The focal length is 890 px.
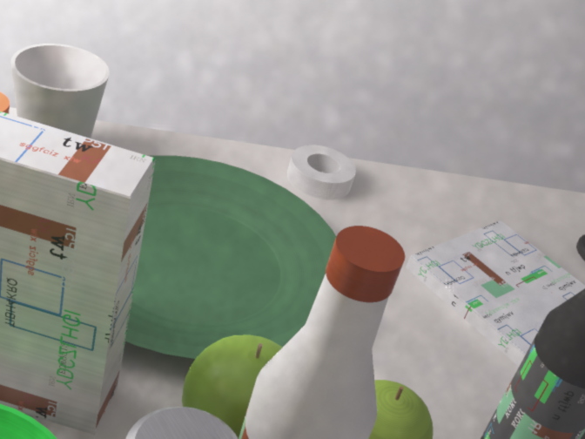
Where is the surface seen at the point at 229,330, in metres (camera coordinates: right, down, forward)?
(-0.045, 0.079, 0.635)

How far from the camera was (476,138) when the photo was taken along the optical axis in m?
1.074

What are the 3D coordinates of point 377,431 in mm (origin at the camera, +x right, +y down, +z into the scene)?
(51, 128, 535)

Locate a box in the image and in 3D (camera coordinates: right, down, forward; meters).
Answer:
(47, 267), at (-0.131, 0.026, 0.476)

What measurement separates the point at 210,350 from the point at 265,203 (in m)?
0.241

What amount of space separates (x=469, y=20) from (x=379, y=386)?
0.550m

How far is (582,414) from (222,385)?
0.220 m

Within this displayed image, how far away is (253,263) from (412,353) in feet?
0.469

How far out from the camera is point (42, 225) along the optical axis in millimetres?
461

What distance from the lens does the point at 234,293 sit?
2.208 feet

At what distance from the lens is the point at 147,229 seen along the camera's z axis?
2.332 feet

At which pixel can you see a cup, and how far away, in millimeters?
[60,74], 766 millimeters

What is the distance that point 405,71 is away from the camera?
1010 mm

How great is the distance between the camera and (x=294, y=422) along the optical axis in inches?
15.65

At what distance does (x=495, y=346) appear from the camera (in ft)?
2.298

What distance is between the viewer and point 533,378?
1.787 feet
